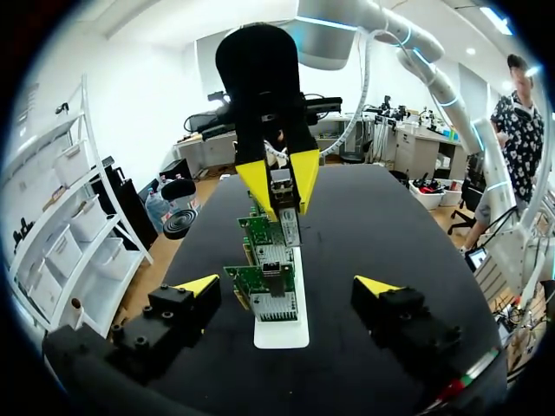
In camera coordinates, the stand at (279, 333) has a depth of 227 millimetres.
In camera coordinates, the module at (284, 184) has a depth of 117 millimetres.
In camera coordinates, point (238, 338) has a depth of 224 millimetres.
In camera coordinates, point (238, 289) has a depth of 182 millimetres.
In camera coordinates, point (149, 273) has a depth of 1212 millimetres.
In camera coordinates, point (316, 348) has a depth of 203 millimetres.
